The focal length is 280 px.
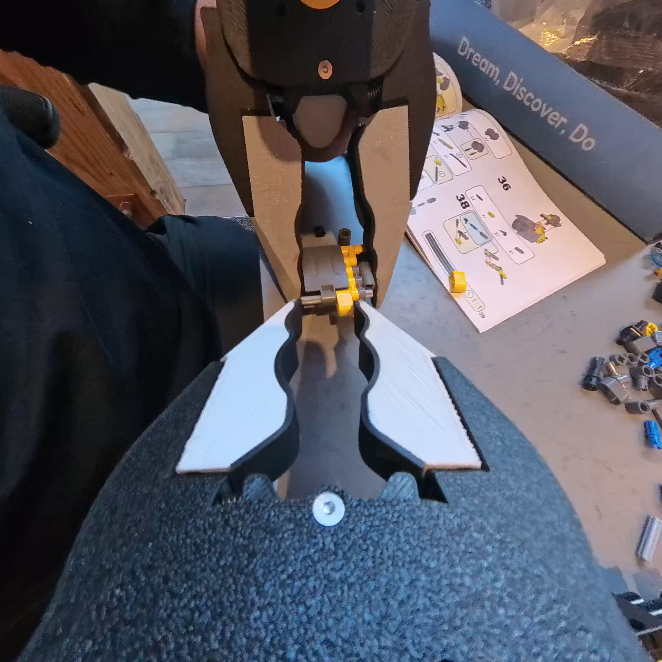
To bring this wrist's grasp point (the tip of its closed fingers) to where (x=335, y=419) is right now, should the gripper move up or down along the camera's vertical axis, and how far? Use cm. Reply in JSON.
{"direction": "down", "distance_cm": 6.5}

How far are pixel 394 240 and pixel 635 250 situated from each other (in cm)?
21.4

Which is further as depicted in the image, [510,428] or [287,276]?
[287,276]

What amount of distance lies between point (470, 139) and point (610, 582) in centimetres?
29.9

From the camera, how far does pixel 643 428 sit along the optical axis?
0.549 feet

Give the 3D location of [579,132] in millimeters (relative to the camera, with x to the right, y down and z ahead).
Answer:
(193, -154, 216)

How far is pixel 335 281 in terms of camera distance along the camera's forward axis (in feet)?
0.501

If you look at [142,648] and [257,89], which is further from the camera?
[257,89]

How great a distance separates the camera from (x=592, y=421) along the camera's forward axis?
0.549 feet

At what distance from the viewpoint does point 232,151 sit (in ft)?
0.405

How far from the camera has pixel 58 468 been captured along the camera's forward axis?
0.448 ft

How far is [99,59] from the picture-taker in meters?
0.203

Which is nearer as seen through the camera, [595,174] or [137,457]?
[137,457]

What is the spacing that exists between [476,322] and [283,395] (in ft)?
0.511

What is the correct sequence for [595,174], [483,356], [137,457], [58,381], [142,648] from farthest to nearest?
[595,174] → [483,356] → [58,381] → [137,457] → [142,648]

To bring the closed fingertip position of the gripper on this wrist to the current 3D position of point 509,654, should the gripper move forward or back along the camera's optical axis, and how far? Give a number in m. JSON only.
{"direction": "back", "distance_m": 0.116}

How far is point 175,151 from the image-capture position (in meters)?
1.153

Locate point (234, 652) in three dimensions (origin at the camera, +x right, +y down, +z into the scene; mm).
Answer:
(-13, 43, 37)

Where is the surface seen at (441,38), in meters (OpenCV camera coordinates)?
(0.103, -0.273, 0.259)

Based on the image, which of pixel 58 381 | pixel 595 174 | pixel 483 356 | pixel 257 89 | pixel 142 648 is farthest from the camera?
pixel 595 174

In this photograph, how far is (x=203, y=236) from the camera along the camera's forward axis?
34.5 cm

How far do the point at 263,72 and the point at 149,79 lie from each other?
17.2 centimetres

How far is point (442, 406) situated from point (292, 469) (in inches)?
4.09

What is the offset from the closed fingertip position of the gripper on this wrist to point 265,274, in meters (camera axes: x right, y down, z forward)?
(-0.044, -0.025, 0.038)

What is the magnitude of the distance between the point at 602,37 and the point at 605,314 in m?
0.204

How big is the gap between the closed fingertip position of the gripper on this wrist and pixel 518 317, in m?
0.134

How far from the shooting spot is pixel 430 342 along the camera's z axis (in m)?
0.180
